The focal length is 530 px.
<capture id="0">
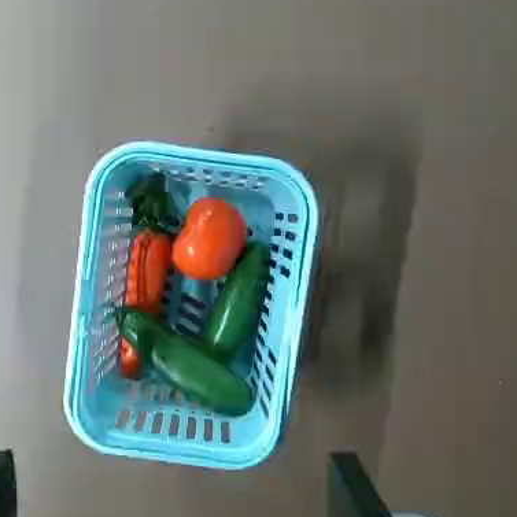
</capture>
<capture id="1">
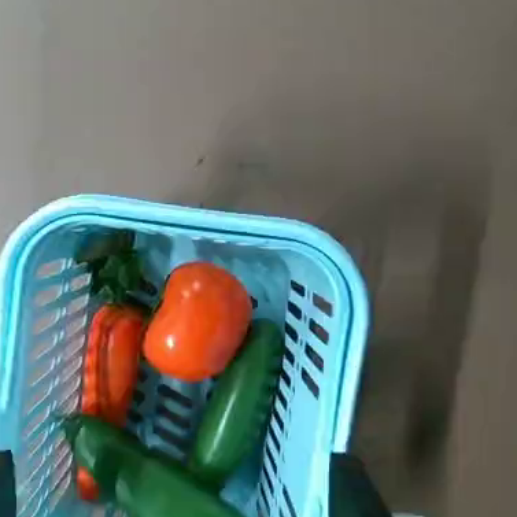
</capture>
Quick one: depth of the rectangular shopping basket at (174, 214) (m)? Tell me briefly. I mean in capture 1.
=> 0.275 m, roughly.
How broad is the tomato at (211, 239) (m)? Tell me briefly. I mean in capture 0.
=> Around 0.065 m across.
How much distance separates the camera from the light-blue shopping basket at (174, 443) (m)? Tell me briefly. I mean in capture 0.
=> I'd estimate 0.477 m.
